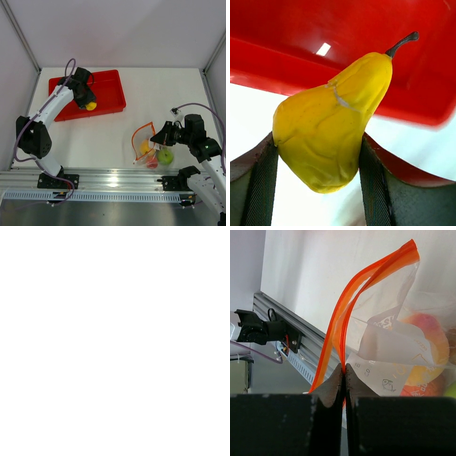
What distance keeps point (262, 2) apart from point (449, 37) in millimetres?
229

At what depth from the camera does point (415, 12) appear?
0.28m

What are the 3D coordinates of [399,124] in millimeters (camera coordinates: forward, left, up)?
(381, -96, -20)

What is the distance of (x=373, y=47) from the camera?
28.0 cm

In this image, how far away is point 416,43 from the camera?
0.983 feet

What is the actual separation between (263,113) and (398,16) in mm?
208

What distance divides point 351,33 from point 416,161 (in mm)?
303

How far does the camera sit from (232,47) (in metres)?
0.20

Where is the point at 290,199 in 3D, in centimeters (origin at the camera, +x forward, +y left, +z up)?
(37.5, 9.1, -15.1)

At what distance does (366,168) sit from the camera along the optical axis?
11.5 centimetres

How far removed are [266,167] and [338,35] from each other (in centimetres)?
19.8

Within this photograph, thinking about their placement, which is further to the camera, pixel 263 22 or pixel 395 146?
pixel 395 146

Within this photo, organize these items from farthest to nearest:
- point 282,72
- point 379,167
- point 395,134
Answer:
point 395,134 → point 282,72 → point 379,167

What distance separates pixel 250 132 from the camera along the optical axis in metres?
0.28

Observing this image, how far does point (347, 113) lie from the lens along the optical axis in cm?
11.7

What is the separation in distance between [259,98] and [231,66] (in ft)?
0.28

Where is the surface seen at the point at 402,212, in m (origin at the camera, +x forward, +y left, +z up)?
(0.067, -0.018, -0.030)

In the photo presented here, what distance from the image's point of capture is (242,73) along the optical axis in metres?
0.18

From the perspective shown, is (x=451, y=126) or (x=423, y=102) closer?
(x=423, y=102)

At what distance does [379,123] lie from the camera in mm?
362

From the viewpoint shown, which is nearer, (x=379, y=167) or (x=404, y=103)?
(x=379, y=167)

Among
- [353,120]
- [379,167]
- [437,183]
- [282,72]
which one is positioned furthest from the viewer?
[282,72]

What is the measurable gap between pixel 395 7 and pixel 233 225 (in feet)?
0.90
